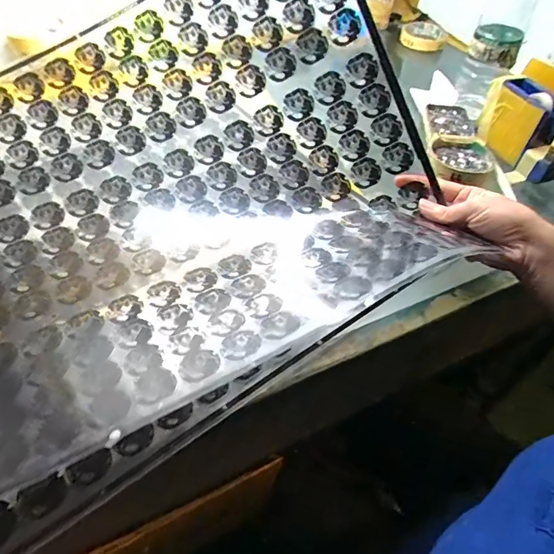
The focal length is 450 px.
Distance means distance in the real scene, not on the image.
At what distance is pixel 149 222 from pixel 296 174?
0.509 feet

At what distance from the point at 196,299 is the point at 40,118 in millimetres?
256

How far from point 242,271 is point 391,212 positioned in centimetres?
16.4

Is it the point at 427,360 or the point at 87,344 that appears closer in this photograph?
the point at 87,344

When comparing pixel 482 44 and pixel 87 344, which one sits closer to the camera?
pixel 87 344

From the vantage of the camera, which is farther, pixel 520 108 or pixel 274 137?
pixel 520 108

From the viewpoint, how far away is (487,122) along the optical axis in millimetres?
607

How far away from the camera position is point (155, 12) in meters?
0.44

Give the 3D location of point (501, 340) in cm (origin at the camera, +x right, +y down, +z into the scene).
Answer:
(23.0, 6.5, 45.7)

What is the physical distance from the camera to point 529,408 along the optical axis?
0.47 meters

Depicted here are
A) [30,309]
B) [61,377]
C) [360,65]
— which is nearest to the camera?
[61,377]

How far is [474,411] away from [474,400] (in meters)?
0.01

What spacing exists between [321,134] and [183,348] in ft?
0.83

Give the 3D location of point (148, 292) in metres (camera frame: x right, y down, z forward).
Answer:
(-0.113, 0.014, 0.390)

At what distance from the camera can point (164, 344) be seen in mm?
344

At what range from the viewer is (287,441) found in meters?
0.53

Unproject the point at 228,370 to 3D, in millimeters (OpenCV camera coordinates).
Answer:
(-34, 66, 311)

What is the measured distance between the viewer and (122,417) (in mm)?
297

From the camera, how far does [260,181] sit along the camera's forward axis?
455mm

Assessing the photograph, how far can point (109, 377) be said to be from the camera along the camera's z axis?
12.74 inches

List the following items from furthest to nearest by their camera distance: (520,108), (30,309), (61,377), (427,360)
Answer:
(520,108), (427,360), (30,309), (61,377)

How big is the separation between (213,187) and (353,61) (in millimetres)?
180

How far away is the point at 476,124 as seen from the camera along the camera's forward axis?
62.5 centimetres
